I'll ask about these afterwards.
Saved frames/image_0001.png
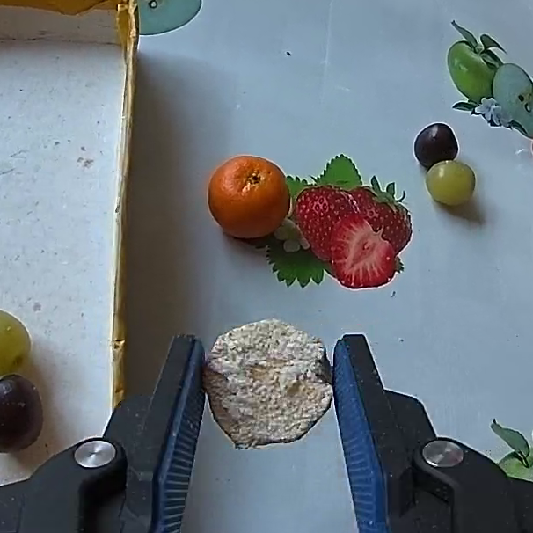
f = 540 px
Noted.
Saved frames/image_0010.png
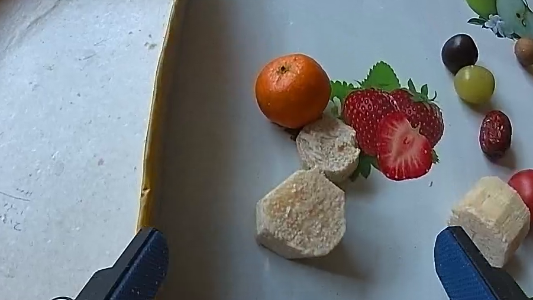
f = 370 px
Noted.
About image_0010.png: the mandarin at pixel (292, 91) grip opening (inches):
1.4
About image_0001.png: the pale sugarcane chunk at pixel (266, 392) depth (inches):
4.6
